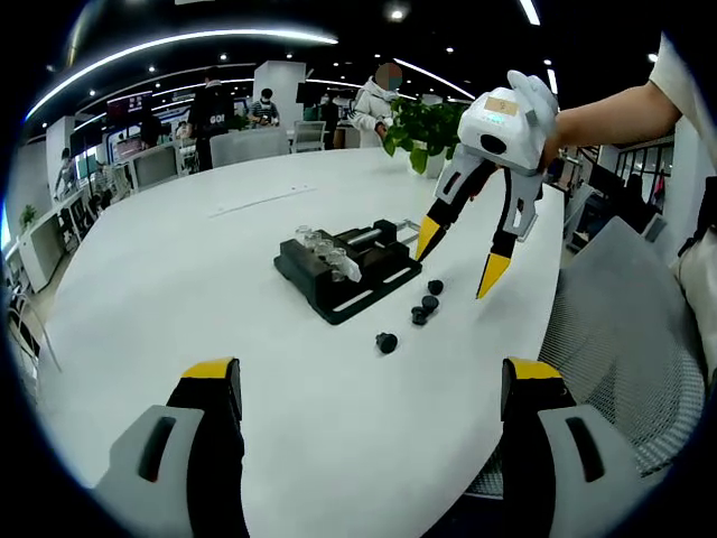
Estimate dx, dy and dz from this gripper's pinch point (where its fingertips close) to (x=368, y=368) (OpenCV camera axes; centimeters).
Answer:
(-0.3, 3.5, 7.4)

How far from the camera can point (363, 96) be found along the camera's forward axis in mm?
1346

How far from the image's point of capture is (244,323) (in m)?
0.216

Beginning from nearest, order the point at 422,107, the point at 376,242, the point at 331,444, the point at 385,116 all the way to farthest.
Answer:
the point at 331,444, the point at 376,242, the point at 422,107, the point at 385,116

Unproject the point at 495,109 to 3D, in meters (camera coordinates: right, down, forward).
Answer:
(0.099, -0.115, 0.135)

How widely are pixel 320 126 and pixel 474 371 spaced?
10.599 ft

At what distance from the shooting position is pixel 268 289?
0.264 metres

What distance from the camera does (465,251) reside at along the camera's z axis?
37.4 centimetres

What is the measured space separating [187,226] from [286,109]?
5122 mm

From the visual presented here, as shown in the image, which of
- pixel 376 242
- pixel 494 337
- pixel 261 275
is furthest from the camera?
pixel 376 242

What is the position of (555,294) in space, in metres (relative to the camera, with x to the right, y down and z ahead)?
(0.305, 0.056, 0.292)

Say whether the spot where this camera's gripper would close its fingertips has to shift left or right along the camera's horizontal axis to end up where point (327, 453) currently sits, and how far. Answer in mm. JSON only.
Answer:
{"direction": "left", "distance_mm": 31}

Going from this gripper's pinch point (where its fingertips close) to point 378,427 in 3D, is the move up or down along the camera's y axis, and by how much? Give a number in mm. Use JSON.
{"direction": "down", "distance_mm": 66}

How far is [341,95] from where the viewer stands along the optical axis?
4.757 m

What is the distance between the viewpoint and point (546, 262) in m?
0.367

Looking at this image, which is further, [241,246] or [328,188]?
[328,188]

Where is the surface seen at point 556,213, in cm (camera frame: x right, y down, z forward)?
(74.1, -18.1, 69.8)

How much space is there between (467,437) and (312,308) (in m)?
0.196

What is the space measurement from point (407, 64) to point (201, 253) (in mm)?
5557

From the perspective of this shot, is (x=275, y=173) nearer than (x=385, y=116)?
Yes

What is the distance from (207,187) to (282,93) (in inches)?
194.56

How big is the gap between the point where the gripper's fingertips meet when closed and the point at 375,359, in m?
0.088

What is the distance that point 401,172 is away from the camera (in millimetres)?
835

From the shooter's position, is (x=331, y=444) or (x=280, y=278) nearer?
(x=331, y=444)

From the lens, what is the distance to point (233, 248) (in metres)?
0.333

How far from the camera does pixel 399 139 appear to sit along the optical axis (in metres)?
0.731

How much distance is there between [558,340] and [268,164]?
1059 mm
